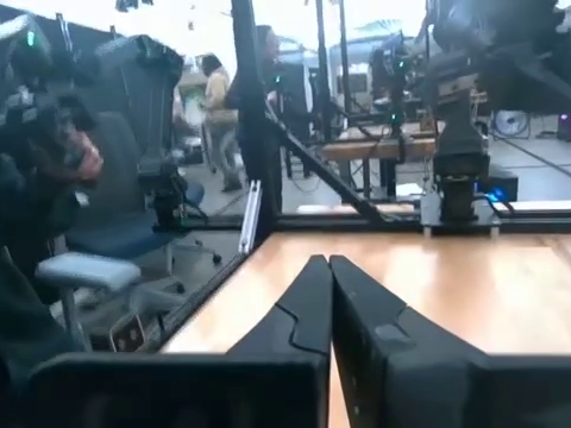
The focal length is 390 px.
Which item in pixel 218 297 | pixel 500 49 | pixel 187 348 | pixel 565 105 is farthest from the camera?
pixel 218 297

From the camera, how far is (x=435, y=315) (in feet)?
1.473

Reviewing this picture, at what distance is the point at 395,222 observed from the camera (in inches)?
28.46

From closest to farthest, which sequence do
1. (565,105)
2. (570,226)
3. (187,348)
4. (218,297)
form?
(565,105) < (187,348) < (218,297) < (570,226)

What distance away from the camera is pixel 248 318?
486mm

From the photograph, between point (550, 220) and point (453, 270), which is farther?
point (550, 220)

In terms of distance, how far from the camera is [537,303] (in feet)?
1.473

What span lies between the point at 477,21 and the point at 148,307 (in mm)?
459

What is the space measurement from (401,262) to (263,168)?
1.054 ft

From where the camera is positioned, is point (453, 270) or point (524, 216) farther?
point (524, 216)

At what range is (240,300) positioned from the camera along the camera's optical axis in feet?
1.749

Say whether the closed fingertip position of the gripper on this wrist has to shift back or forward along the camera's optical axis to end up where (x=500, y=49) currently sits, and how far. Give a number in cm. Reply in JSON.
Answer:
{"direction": "forward", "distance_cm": 22.5}

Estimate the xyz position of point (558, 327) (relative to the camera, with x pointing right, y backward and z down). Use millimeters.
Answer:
(285, -402, 118)

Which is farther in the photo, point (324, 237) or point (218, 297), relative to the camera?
point (324, 237)

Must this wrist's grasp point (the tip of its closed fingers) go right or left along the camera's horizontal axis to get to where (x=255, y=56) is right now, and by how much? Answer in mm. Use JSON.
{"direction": "left", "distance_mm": 64}

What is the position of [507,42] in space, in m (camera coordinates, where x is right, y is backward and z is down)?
(0.196, -0.340, -0.152)

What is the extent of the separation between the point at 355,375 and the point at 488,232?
2.238 ft

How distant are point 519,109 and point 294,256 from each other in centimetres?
41.1

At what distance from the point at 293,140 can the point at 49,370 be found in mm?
737

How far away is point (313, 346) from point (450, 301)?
1.528ft

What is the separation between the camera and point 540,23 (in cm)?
33.2

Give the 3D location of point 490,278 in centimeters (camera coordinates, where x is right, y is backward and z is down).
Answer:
(27.3, -51.5, 8.6)

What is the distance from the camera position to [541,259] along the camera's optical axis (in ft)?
1.809

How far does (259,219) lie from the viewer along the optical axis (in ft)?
2.582

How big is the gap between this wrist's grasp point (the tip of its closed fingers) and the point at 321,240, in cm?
62.1

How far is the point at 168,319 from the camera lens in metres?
0.494

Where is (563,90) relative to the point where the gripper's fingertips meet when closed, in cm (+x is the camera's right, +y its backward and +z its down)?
(20.8, -19.3, -11.5)
